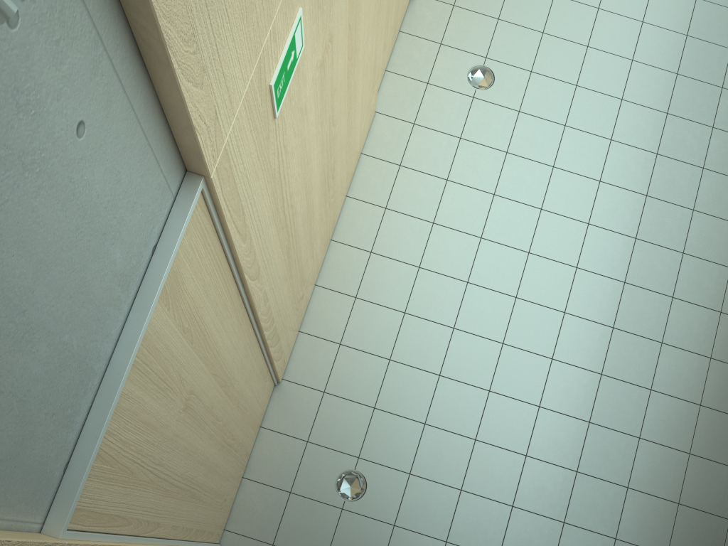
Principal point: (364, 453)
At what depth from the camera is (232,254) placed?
211 centimetres

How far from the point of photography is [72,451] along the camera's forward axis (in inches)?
60.6

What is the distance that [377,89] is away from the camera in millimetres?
3817

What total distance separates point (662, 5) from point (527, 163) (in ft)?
5.31

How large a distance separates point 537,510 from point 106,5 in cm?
315

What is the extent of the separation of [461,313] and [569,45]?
2129mm

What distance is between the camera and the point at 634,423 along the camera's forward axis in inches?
147

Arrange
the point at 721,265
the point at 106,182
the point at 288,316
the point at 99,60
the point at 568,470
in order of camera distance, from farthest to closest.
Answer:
the point at 721,265 > the point at 568,470 > the point at 288,316 > the point at 106,182 > the point at 99,60

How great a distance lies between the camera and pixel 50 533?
1.50 meters

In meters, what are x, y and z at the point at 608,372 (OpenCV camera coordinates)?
(1.54, -0.51, 3.79)

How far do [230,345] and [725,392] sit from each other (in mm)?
3111

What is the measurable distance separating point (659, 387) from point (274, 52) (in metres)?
2.98

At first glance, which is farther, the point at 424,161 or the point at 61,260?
the point at 424,161

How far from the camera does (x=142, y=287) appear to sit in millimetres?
1619

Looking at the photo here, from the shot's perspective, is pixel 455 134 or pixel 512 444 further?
pixel 455 134

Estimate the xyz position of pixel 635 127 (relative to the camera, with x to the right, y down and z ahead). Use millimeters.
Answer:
(1839, -2205, 4084)

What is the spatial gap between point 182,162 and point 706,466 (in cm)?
344

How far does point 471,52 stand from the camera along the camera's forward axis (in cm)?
413

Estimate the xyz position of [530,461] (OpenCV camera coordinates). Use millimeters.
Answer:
(1009, 48, 3673)

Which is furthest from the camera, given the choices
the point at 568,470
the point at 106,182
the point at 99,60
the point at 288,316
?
the point at 568,470

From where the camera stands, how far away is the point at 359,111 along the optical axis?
347 cm

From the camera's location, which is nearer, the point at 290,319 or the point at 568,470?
the point at 290,319

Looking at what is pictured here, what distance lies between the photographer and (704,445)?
3733 millimetres
